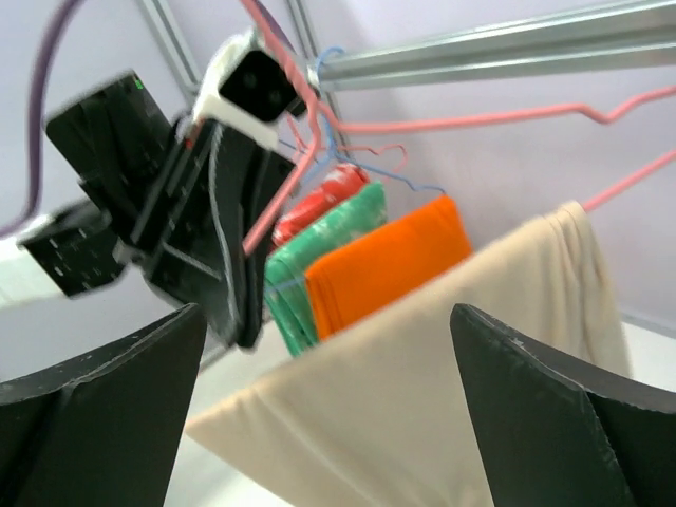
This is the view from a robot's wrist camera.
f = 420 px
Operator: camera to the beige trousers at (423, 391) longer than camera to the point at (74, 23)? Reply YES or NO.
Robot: NO.
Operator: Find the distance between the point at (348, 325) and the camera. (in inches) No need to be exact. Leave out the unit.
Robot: 20
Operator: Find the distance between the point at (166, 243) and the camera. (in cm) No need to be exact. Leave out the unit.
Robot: 23
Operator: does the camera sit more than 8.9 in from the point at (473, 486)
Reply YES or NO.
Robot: YES.
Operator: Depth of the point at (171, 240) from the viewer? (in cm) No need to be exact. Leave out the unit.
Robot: 23
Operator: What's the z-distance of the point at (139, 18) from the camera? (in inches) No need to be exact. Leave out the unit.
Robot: 27
